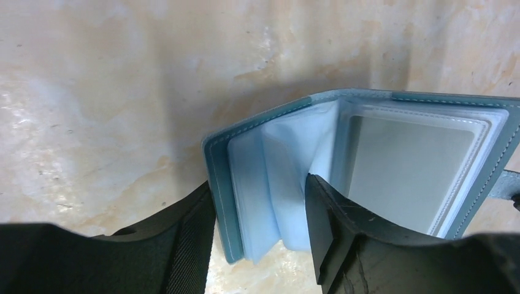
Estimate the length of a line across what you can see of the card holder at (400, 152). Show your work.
Actual size ≈ 12.8 cm
Edge pixels: (211, 187), (496, 150)
Size in pixels = sqrt((496 - 211)^2 + (187 - 150)^2) = 287 px
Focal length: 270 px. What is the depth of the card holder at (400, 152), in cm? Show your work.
Depth = focal length * actual size / size in pixels = 270 * 12.8 / 287 = 12.0 cm
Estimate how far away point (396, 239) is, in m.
0.069
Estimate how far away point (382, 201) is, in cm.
14.8
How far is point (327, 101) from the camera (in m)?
0.128
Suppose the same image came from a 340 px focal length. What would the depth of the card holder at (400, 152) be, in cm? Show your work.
Depth = focal length * actual size / size in pixels = 340 * 12.8 / 287 = 15.2 cm
